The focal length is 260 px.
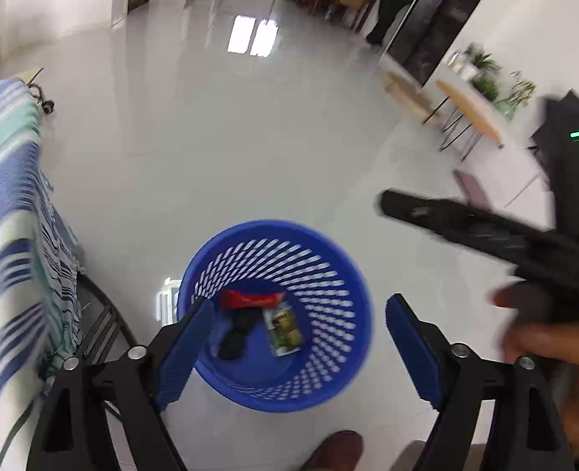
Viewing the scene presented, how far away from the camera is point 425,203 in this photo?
4.85 inches

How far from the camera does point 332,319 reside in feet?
1.368

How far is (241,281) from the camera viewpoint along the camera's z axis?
1.565 feet

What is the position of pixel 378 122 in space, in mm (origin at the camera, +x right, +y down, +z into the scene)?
(465, -601, 1221)

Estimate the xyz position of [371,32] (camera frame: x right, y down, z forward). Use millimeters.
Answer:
(1004, -2574, 2414)

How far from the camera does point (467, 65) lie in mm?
1273

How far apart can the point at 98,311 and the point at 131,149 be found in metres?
0.512

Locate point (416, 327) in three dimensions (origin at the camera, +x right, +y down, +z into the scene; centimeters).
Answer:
(5.0, 3.6, 8.8)

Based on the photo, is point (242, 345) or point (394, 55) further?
point (394, 55)

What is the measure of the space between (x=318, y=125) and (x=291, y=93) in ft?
0.854

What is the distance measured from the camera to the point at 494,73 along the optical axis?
113.1 cm

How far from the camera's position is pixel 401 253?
30.62 inches

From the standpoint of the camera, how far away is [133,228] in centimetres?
55.6

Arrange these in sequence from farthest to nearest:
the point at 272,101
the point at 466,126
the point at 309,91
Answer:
the point at 466,126, the point at 309,91, the point at 272,101

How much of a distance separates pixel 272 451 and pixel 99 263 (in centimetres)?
56.0

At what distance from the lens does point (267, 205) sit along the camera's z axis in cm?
71.6

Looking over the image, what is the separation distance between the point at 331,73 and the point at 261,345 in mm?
1625

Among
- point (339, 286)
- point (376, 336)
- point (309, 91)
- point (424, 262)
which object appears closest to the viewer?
point (339, 286)

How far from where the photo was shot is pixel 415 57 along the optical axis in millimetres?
1718

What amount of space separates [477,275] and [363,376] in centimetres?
69.1

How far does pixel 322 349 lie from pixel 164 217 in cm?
47.9

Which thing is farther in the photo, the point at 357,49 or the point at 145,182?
the point at 357,49

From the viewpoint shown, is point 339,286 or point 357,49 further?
point 357,49
